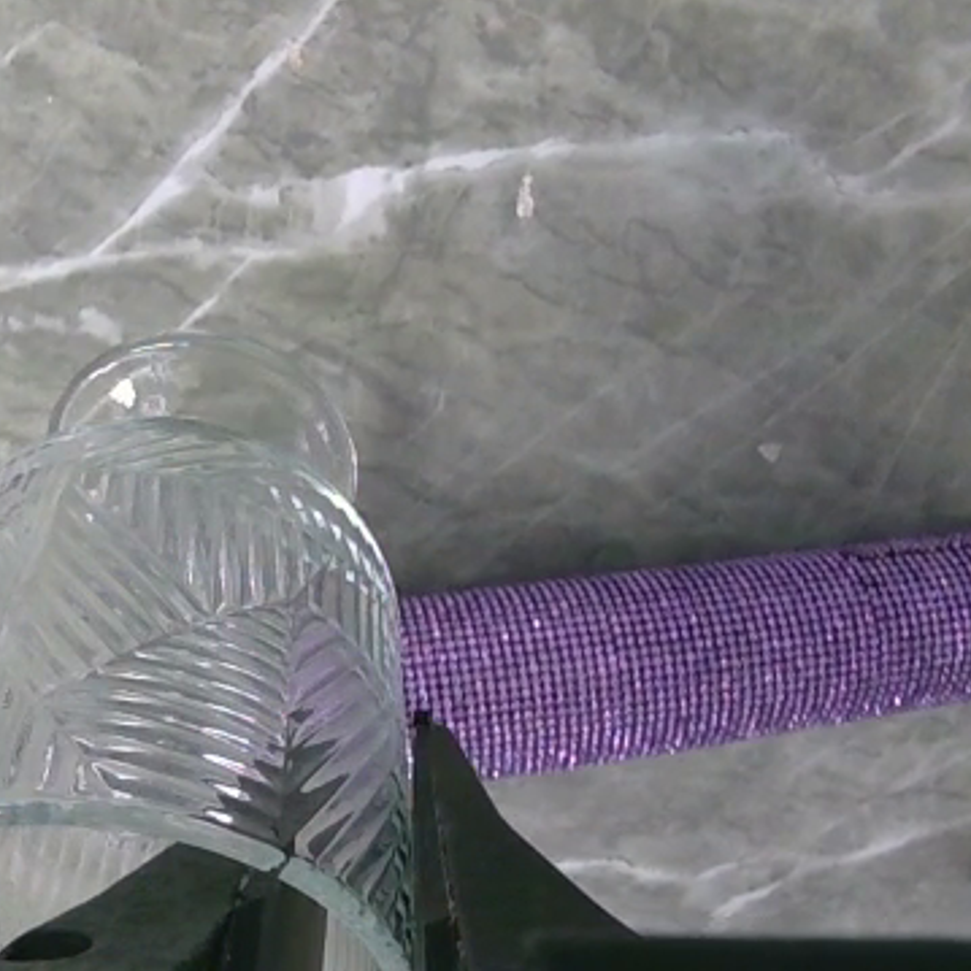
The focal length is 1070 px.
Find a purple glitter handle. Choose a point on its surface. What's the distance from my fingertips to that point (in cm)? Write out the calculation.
Where the fingertips would meet: at (371, 740), depth ≈ 14.9 cm
Purple glitter handle: at (561, 674), depth ≈ 21.1 cm
Ahead = object depth − fingertip depth = 21.1 − 14.9 = 6.2 cm
Right of the fingertips ≈ 3.5 cm
Down from the fingertips ≈ -0.5 cm
Straight-line distance = √(ahead² + right² + down²) = √(6.2² + 3.5² + (-0.5)²) = 7.1 cm
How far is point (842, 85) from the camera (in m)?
0.19
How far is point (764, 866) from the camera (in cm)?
29.6
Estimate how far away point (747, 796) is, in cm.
28.2
